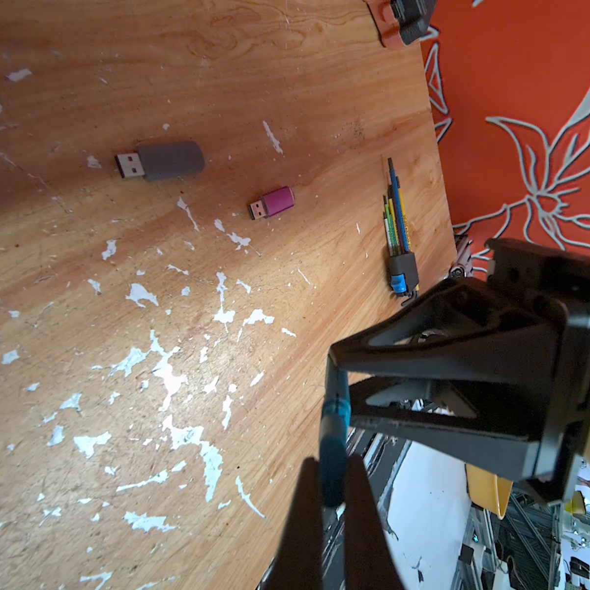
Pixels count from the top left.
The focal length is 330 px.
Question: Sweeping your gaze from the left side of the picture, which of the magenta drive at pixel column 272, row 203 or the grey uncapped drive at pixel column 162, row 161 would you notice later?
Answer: the magenta drive

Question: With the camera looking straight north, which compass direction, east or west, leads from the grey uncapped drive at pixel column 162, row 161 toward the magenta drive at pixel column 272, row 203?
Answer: east

